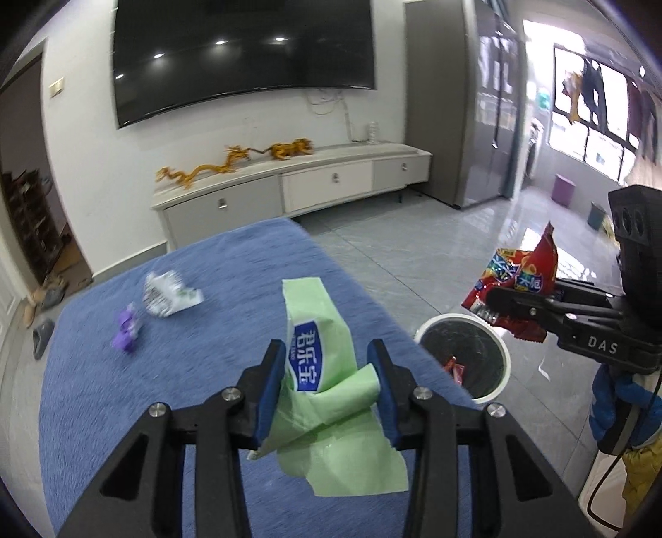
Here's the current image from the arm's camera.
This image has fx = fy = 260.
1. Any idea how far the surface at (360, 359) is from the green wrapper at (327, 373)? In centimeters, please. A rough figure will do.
18 centimeters
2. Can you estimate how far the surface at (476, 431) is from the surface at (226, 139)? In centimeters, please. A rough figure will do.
150 centimeters
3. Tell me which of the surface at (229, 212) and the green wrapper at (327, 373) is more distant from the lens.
The surface at (229, 212)
